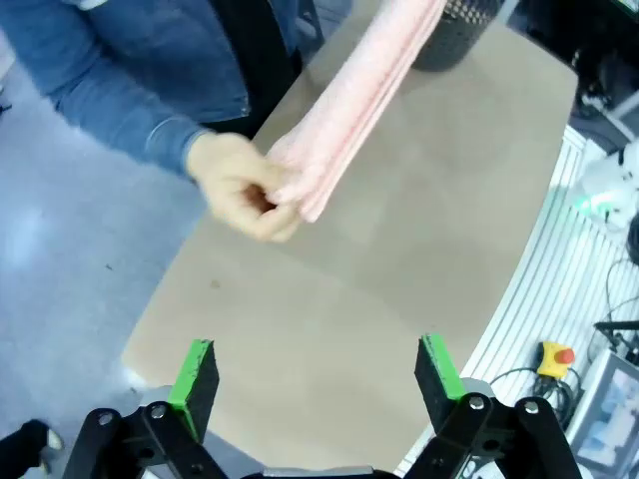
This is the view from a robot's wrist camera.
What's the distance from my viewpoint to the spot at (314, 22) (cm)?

~157.0cm

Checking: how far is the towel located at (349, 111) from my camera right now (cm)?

~36.9cm

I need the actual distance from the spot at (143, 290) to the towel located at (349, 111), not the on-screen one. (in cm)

~153.3cm

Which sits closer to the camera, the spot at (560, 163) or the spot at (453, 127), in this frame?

the spot at (453, 127)

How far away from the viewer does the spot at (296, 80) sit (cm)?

~75.0cm

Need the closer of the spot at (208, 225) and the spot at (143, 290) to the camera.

the spot at (208, 225)

